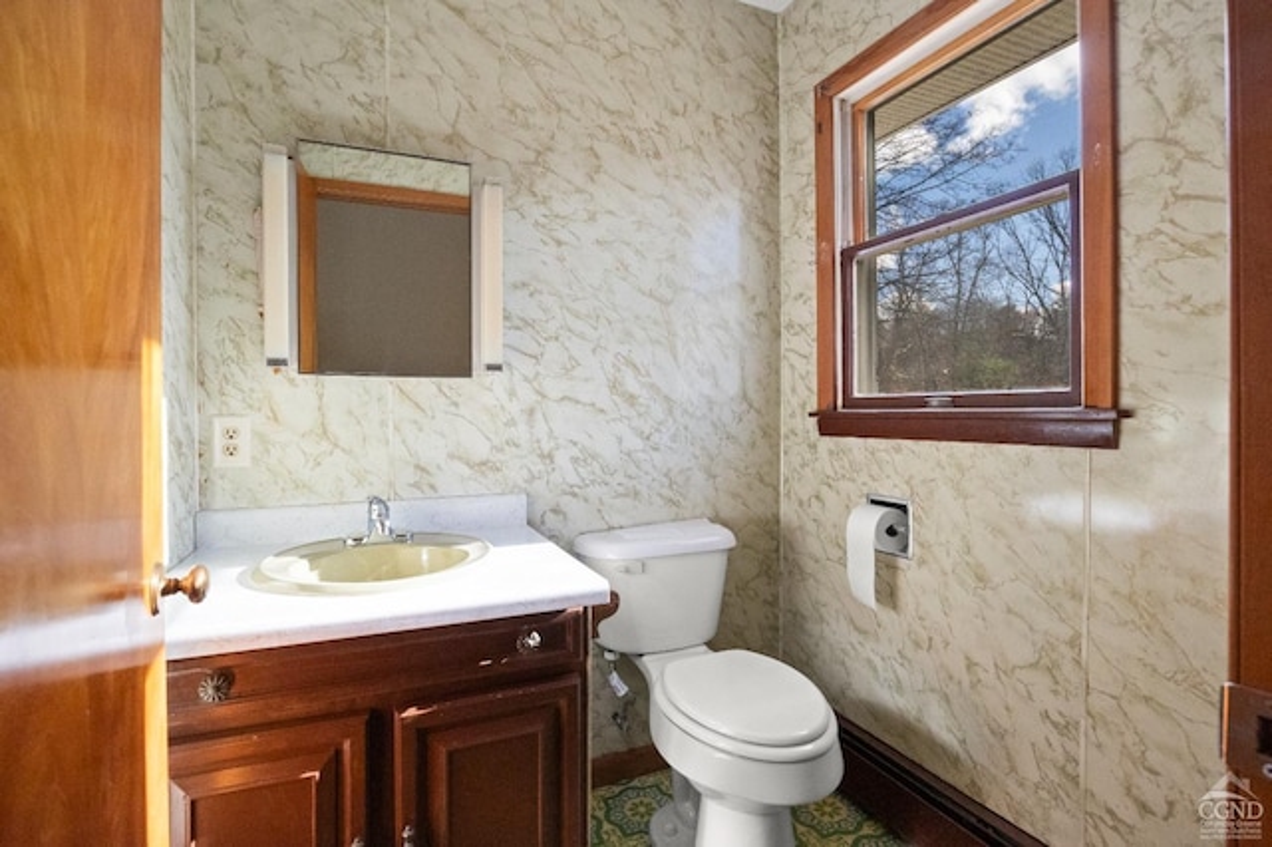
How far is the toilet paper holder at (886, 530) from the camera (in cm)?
166.5
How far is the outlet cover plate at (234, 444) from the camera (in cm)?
148.3
